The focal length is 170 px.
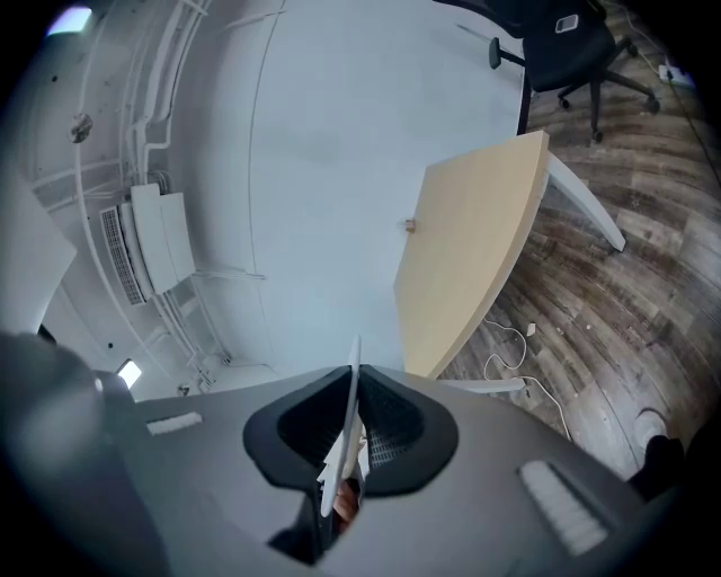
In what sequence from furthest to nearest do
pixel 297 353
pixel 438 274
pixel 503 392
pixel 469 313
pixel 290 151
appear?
pixel 297 353, pixel 290 151, pixel 503 392, pixel 438 274, pixel 469 313

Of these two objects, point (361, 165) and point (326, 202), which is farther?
point (326, 202)

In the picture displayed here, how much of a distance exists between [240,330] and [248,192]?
77.62 inches

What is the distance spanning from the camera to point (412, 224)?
3.764ft

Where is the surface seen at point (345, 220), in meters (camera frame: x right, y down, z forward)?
(-0.114, -0.509, 1.288)

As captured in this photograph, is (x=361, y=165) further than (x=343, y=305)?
No

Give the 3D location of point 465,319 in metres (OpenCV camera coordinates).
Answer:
(0.308, 0.101, 0.443)

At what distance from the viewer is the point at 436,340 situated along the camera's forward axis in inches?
23.07

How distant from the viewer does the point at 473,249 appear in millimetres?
455

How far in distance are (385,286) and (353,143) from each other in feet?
3.93

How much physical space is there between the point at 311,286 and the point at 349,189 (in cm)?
97.2

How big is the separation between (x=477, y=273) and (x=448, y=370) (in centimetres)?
155.4

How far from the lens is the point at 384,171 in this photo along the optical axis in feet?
3.50

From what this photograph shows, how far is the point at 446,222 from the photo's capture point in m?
0.66

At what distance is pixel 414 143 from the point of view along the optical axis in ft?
3.08

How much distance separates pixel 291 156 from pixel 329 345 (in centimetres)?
209.0

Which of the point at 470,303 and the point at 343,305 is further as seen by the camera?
the point at 343,305

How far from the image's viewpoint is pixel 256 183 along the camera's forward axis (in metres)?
1.18

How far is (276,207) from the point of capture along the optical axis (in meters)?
1.28

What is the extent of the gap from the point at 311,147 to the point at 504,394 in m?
2.21

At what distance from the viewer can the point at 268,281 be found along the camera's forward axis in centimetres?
168.9

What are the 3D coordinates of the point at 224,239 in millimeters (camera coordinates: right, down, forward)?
(-1397, -471, 1461)

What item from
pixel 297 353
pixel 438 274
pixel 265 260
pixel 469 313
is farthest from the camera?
pixel 297 353
